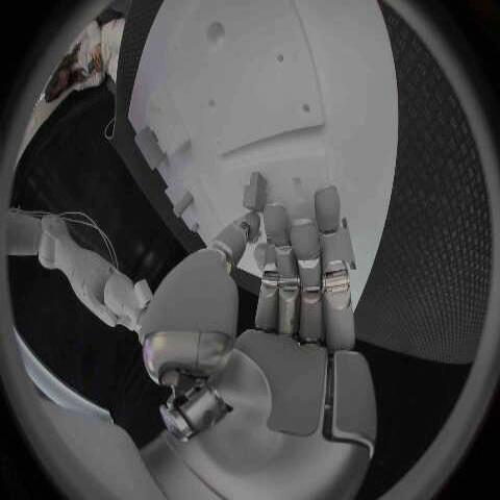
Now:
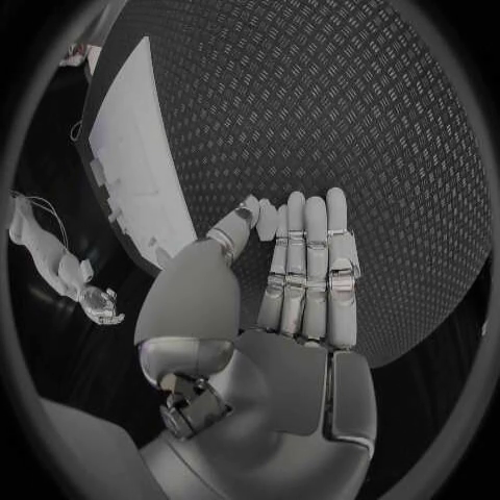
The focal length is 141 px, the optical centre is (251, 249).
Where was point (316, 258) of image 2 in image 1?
moved
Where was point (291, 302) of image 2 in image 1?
moved
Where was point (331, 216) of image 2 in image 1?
moved
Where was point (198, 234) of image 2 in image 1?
[390, 217]
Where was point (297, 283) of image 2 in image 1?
moved
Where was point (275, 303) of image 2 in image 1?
moved
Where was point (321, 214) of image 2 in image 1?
moved
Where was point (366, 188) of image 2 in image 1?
moved
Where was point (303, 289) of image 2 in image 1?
moved
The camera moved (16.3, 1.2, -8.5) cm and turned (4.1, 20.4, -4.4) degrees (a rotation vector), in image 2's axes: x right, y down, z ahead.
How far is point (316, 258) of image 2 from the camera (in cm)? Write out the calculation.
Same point in image 1: it moved, so can't triangulate
Estimated depth ≈ 9.0 cm
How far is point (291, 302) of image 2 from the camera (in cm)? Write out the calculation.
Same point in image 1: it moved, so can't triangulate
Estimated depth ≈ 9.5 cm
